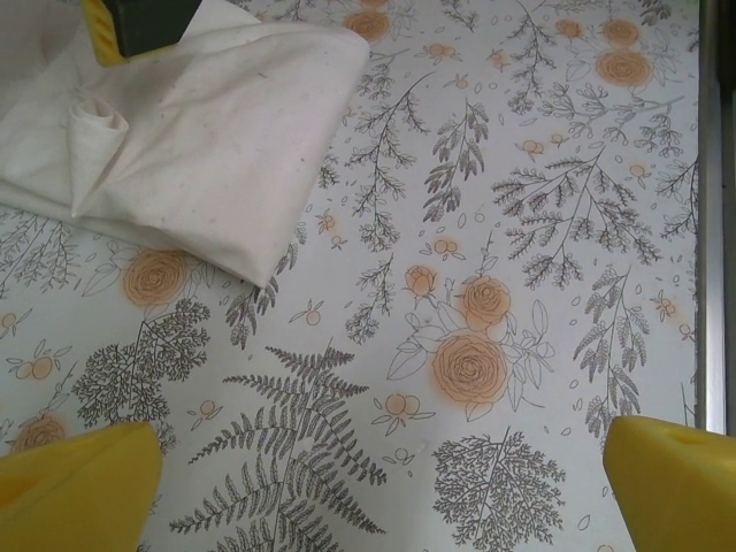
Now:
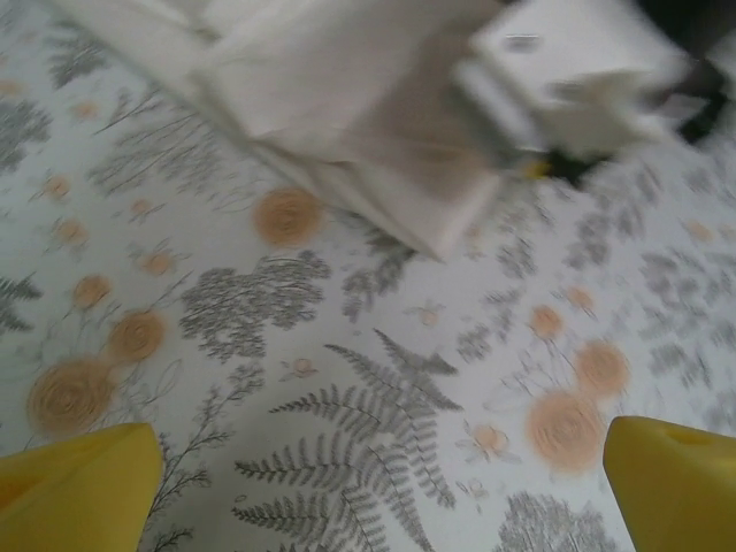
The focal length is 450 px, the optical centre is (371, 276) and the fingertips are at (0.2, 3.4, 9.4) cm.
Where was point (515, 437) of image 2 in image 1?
[424, 395]
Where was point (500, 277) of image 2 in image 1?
[369, 255]
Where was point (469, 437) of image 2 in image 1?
[382, 412]
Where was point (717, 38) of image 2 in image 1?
out of view
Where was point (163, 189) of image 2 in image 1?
[26, 294]
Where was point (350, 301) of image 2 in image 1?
[235, 331]
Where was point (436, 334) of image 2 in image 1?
[324, 329]
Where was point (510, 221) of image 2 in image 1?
[363, 201]
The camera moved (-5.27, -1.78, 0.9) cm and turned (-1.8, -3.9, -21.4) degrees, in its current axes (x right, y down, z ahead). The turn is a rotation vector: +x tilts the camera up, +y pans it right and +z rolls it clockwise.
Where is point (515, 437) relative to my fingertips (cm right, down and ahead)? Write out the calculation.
Match in image 1: (424, 395)
Lens distortion: small
Without the rotation = (424, 395) rotated by (1.8, 3.9, 21.4) degrees = (409, 398)
Shift in x = 409 − 515 = -106 px
Pixels from centre = 409 − 371 = 38 px
Depth = (focal length × move right − pixels from centre × move ahead) ÷ shift = (450 × (-5.27) − 38 × 0.9) ÷ (-106) = (-2371.5 − 34.2) ÷ (-106) = -2405.7 ÷ (-106) = 22.7 cm
Right of the camera = (x − centre x) × depth ÷ focal length = (515 − 371) × 22.7 ÷ 450 = 7.3 cm
Down from the camera = (y − centre y) × depth ÷ focal length = (437 − 276) × 22.7 ÷ 450 = 8.1 cm
From the fingertips = (right, down, depth) − fingertips = (7.3, 8.1, 22.7) − (0.2, 3.4, 9.4) = (7.1, 4.7, 13.3) cm
Between the fingers? no
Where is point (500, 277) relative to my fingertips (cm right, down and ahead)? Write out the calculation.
Match in image 1: (369, 255)
Lens distortion: small
Without the rotation = (369, 255) rotated by (1.8, 3.9, 21.4) degrees = (409, 247)
Shift in x = 409 − 500 = -91 px
Pixels from centre = 409 − 371 = 38 px
Depth = (focal length × move right − pixels from centre × move ahead) ÷ shift = (450 × (-5.27) − 38 × 0.9) ÷ (-91) = (-2371.5 − 34.2) ÷ (-91) = -2405.7 ÷ (-91) = 26.4 cm
Right of the camera = (x − centre x) × depth ÷ focal length = (500 − 371) × 26.4 ÷ 450 = 7.6 cm
Down from the camera = (y − centre y) × depth ÷ focal length = (277 − 276) × 26.4 ÷ 450 = 0.1 cm
From the fingertips = (right, down, depth) − fingertips = (7.6, 0.1, 26.4) − (0.2, 3.4, 9.4) = (7.4, -3.3, 17.0) cm
Between the fingers? no
